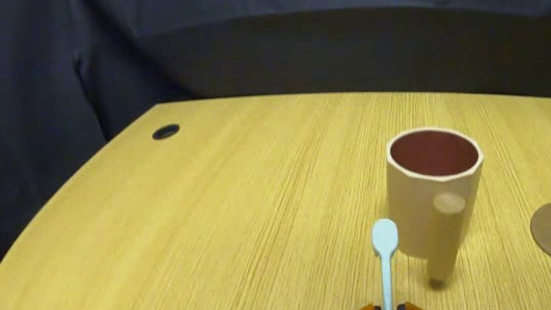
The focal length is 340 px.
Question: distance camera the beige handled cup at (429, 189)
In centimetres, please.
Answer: 19.2

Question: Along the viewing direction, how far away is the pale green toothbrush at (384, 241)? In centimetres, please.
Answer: 15.1

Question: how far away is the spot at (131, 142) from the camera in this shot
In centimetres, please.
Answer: 55.9

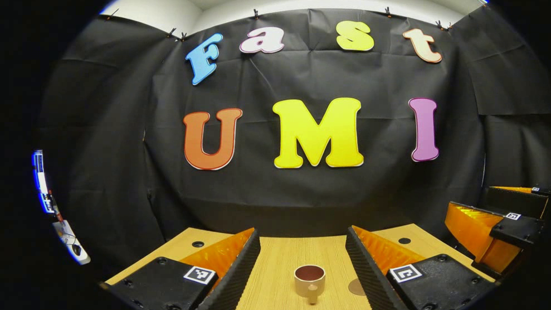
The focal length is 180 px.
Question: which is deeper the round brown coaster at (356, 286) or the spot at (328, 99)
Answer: spot at (328, 99)

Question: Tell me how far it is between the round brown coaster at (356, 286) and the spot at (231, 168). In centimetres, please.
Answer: 61.0

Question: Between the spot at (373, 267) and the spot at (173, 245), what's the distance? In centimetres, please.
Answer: 72.1

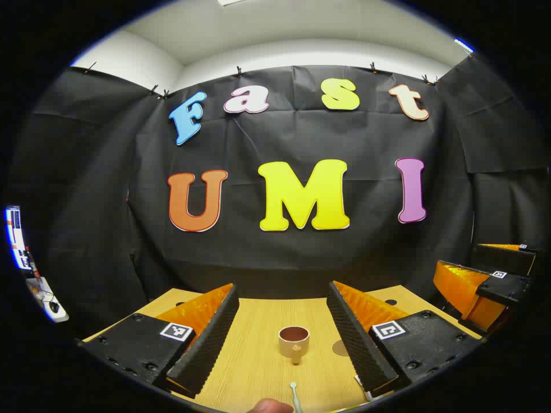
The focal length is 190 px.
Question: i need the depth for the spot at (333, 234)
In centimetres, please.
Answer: 63.6

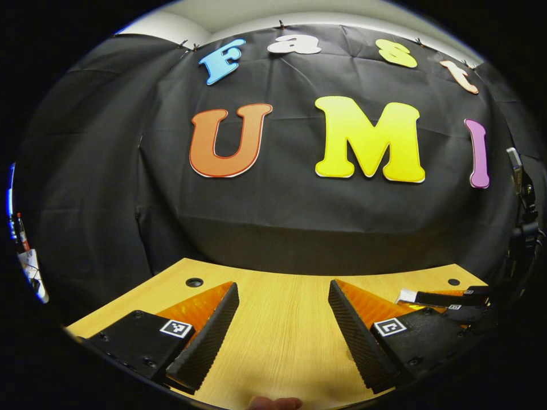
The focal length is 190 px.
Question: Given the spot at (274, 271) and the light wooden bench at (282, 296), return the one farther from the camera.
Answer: spot at (274, 271)

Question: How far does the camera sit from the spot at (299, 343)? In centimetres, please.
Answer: 22.6

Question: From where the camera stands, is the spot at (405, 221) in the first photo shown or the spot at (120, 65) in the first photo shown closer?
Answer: spot at (405, 221) in the first photo shown

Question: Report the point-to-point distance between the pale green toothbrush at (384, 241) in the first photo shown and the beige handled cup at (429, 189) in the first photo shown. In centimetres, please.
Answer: 6.5

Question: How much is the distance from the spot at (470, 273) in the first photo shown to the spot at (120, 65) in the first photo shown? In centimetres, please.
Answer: 76.1

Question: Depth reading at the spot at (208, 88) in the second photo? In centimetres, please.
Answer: 71.2

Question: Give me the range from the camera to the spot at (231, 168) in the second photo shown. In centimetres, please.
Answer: 67.2

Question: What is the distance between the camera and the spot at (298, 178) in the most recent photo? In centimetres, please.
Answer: 47.9

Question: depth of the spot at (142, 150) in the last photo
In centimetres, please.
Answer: 51.1

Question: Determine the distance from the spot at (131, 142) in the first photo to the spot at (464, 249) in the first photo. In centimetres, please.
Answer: 54.2

